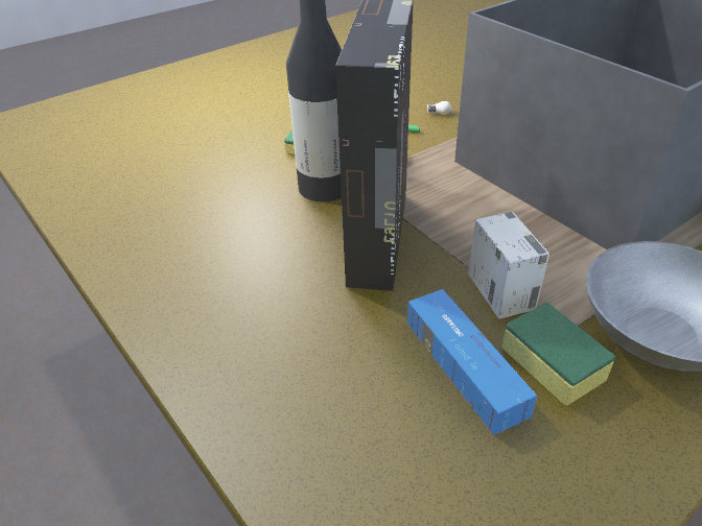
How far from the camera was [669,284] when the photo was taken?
67.3 centimetres

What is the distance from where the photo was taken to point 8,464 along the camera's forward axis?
55.37 inches

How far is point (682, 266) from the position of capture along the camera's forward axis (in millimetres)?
668

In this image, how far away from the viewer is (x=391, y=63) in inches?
21.13

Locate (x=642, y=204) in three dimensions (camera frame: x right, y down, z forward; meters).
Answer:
(0.331, -0.067, 0.683)

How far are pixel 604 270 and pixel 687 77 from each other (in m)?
0.513

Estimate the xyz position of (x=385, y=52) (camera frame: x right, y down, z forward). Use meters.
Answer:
(0.032, -0.193, 0.555)

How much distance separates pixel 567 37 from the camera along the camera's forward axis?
92.2cm

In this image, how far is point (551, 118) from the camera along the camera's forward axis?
739 millimetres

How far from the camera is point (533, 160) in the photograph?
0.790 metres

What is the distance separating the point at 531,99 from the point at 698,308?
31.1cm

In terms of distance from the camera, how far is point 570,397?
0.569 metres

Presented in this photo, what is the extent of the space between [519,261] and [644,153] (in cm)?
19.3

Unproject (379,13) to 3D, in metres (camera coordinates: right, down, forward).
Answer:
(0.030, -0.263, 0.637)

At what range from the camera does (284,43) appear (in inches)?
51.48
